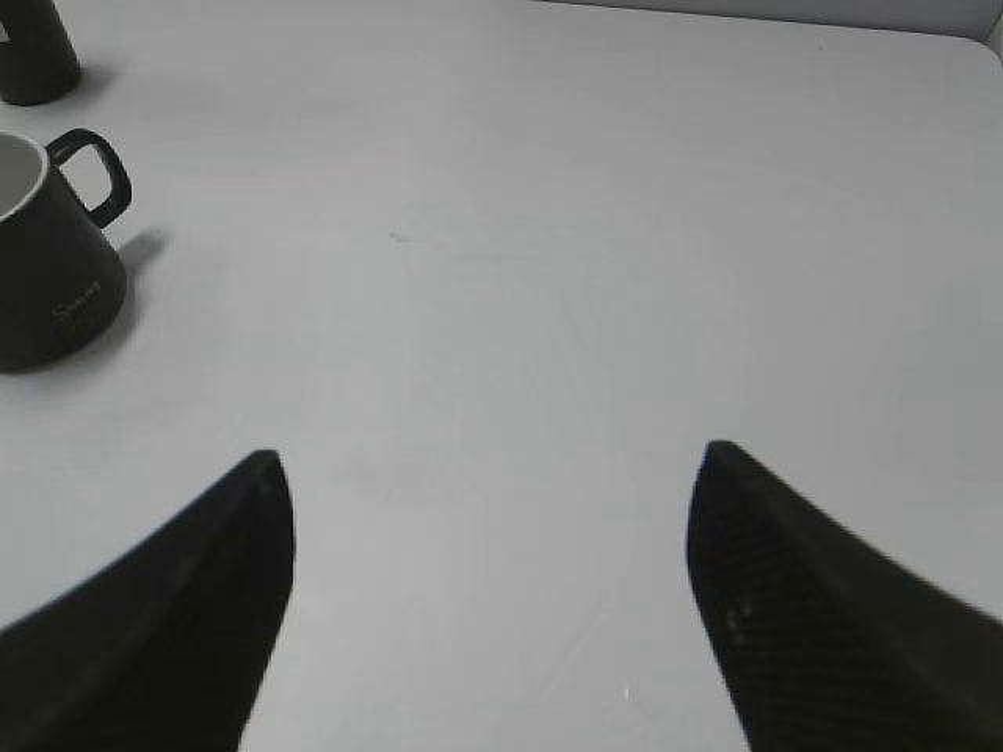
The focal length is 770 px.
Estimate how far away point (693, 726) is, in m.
0.294
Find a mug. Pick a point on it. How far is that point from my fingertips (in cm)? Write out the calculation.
Where the fingertips would meet: pixel (497, 508), depth ≈ 12.1 cm
Mug: pixel (47, 259), depth ≈ 36.3 cm
Forward = object depth - fingertip depth = 36.3 - 12.1 = 24.2 cm
Right of the fingertips ≈ -21.3 cm
Down from the fingertips ≈ -6.7 cm
Total distance = √(forward² + right² + down²) = √(24.2² + (-21.3)² + (-6.7)²) = 32.9 cm
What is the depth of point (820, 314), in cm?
42.1
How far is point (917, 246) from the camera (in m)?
0.454
